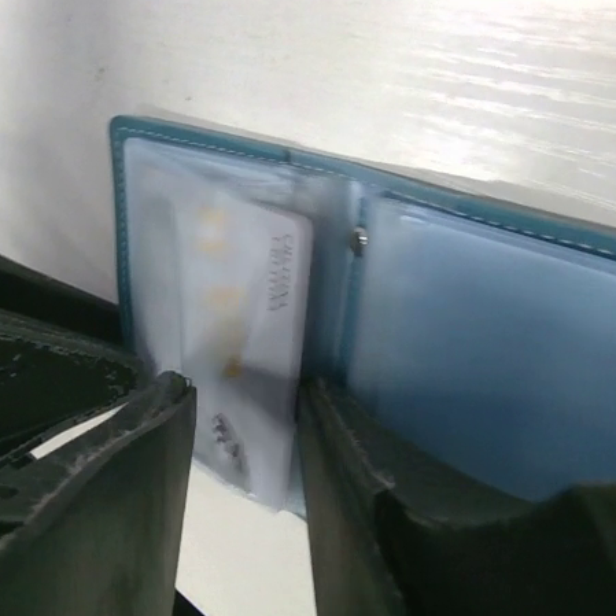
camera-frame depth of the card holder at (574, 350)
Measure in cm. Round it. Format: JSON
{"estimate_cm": 10}
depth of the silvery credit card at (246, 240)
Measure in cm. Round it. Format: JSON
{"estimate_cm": 14}
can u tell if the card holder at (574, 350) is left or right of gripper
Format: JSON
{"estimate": "right"}
